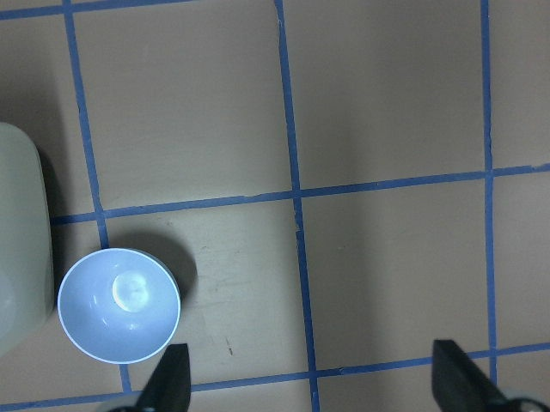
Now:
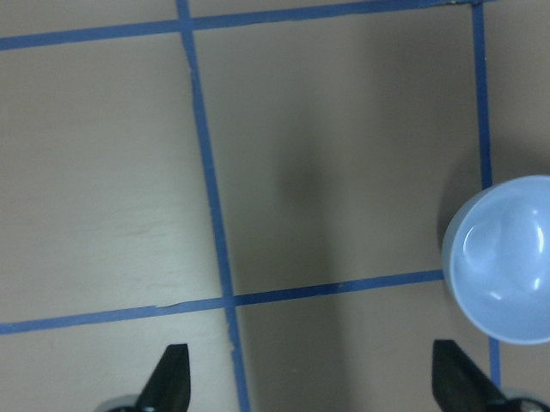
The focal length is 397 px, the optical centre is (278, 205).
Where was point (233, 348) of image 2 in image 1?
[298, 230]
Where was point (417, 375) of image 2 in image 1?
[432, 254]
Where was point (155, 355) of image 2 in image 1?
[242, 233]
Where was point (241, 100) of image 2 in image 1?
[311, 45]
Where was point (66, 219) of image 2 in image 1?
[183, 129]
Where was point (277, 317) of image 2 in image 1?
[330, 206]
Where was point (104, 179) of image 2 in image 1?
[211, 101]
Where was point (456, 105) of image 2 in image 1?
[466, 51]
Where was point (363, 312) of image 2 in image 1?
[394, 204]
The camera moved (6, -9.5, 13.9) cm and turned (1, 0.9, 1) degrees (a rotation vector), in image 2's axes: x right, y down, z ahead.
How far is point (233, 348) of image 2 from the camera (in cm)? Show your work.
In image 1: (298, 230)
Lens distortion: small
With the camera's turn undone = (298, 230) rotated by (-1, -0.9, -1) degrees = (292, 237)
Parallax in y = 237 - 348 = -111 px
Pixels from centre = 237 - 205 = 32 px
Depth = (focal length * move down - pixels from centre * move ahead) / parallax = (397 * (-9.5) - 32 * 13.9) / (-111) = (-3771.5 - 444.8) / (-111) = -4216.3 / (-111) = 38.0 cm
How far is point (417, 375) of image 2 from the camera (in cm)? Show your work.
In image 1: (432, 254)
Lens distortion: small
With the camera's turn undone = (432, 254) rotated by (-1, -0.9, -1) degrees = (426, 258)
Parallax in y = 258 - 375 = -117 px
Pixels from centre = 258 - 205 = 53 px
Depth = (focal length * move down - pixels from centre * move ahead) / parallax = (397 * (-9.5) - 53 * 13.9) / (-117) = (-3771.5 - 736.7) / (-117) = -4508.2 / (-117) = 38.5 cm
